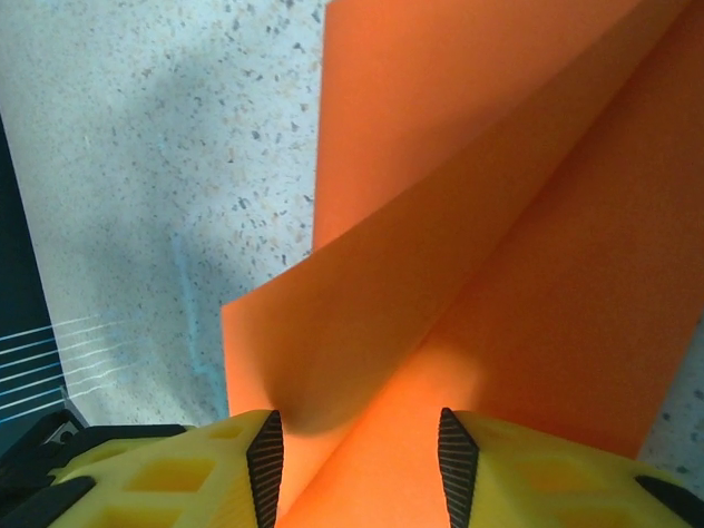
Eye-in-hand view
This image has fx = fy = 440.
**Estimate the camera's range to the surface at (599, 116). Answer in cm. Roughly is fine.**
Roughly 7 centimeters.

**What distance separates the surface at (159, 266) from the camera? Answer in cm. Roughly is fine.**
Roughly 23 centimeters.

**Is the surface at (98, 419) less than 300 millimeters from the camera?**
No.

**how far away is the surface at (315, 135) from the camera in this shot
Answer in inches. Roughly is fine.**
Roughly 5 inches.

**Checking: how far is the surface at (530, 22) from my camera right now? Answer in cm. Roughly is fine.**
Roughly 8 centimeters.

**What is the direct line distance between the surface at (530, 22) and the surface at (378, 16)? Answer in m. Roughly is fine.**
Roughly 0.04 meters.

